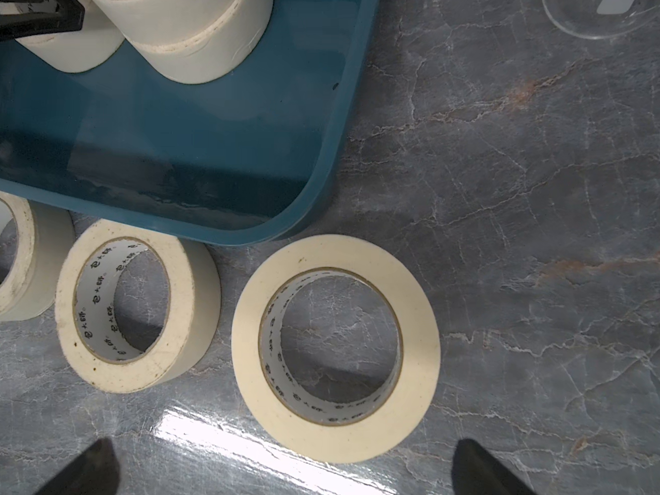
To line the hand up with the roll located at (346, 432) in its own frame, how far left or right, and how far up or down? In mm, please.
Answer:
right 34mm, then down 66mm
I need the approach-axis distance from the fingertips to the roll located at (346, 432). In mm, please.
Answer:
62mm
